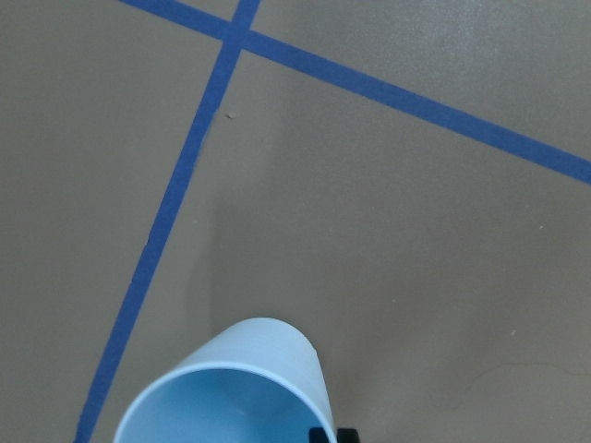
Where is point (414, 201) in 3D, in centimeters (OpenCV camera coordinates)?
(5.8, -0.9, 20.9)

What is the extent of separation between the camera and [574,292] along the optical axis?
0.207 metres

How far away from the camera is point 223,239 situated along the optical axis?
0.216m

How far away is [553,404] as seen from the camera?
211mm

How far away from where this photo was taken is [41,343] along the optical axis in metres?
0.226

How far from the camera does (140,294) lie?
0.724 ft

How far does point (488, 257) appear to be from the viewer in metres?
0.208

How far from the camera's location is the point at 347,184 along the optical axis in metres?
0.210

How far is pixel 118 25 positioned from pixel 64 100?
4.7cm

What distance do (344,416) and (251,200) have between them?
4.74 inches

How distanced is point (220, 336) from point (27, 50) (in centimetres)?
17.5

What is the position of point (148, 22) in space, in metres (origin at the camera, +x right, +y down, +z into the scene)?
(-0.073, -0.098, 0.211)

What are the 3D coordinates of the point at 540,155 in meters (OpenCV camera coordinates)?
(0.117, -0.031, 0.204)

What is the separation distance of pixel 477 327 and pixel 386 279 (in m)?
0.051

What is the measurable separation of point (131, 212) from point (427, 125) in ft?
0.505

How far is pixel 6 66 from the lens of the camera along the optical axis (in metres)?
0.218

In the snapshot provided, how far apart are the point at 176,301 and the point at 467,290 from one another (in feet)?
0.481

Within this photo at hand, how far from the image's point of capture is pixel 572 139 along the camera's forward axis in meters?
0.202
